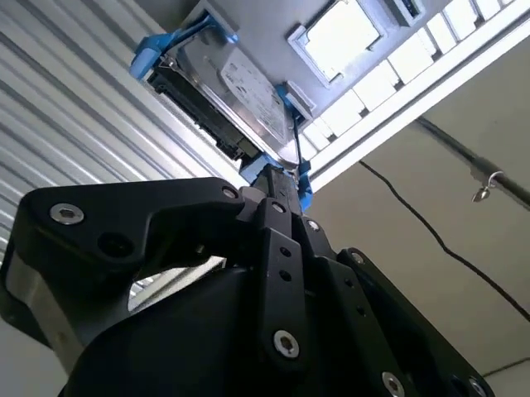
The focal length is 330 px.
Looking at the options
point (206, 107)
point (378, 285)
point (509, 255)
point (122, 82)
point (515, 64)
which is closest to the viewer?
point (378, 285)

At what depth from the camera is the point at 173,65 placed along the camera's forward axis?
15.3 cm

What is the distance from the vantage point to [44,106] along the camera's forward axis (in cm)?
31.2

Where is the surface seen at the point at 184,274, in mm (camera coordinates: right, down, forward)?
(-105, 105, 437)

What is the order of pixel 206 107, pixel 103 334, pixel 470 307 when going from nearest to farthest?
pixel 103 334
pixel 206 107
pixel 470 307

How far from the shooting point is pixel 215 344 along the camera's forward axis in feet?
0.220

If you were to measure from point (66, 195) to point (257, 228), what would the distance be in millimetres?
54

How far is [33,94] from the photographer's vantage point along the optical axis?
30.6cm

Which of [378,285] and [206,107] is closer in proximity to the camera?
[378,285]

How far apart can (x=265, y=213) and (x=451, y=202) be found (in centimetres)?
153.0

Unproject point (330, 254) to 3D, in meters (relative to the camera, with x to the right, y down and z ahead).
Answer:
(0.022, 0.020, 0.111)

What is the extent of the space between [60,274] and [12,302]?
2.3 cm

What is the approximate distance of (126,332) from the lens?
0.060m

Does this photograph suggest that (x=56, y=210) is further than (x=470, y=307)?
No

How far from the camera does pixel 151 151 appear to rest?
338mm

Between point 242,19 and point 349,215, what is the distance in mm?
1260

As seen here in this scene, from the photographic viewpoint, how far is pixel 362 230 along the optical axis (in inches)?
59.23

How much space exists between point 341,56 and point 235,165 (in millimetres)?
149

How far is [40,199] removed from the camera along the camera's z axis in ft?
0.232

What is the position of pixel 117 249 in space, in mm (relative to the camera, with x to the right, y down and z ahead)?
(-33, 12, 73)

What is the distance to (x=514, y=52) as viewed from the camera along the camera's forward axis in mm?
1041

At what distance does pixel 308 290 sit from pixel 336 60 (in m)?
0.234

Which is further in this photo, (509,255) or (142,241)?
(509,255)
